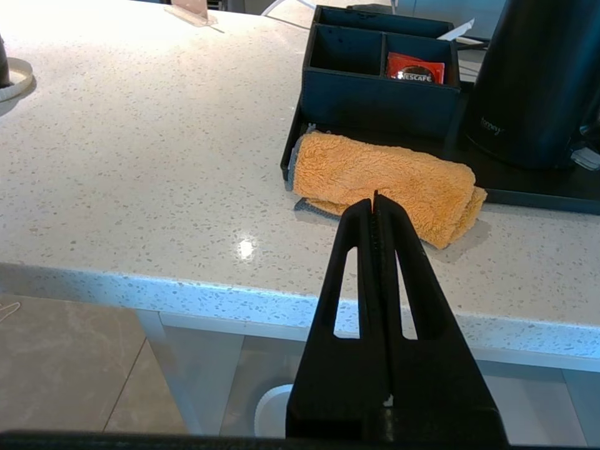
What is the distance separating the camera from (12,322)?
119.3cm

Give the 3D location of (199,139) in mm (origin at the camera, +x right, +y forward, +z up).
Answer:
(-99, 412, 85)

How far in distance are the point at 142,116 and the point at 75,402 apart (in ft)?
3.01

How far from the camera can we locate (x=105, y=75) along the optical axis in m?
0.49

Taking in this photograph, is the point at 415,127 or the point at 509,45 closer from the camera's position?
the point at 509,45

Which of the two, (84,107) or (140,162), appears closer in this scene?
(140,162)

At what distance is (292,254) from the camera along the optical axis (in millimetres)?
306

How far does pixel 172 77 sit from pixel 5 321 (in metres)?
1.05

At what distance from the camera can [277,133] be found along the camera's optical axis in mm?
425

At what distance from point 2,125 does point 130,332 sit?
3.008 feet

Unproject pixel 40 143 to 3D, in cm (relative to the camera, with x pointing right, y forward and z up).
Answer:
(-23.8, 39.7, 7.5)

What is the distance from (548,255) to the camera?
1.040 ft

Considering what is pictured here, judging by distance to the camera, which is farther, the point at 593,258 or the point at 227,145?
the point at 227,145

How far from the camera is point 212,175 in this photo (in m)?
0.37

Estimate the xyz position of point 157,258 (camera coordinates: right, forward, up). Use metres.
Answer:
(-0.102, 0.301, -0.024)

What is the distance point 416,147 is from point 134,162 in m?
0.27

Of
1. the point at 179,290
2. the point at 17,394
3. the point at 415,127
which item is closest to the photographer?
the point at 179,290

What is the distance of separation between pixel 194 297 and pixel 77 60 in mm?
389

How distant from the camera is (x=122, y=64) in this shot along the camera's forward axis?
51.7 cm

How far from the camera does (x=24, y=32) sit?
0.56 metres

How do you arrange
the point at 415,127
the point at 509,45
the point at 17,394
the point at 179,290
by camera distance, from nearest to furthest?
1. the point at 179,290
2. the point at 509,45
3. the point at 415,127
4. the point at 17,394

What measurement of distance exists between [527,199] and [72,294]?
38.0cm

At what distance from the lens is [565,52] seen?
324 millimetres
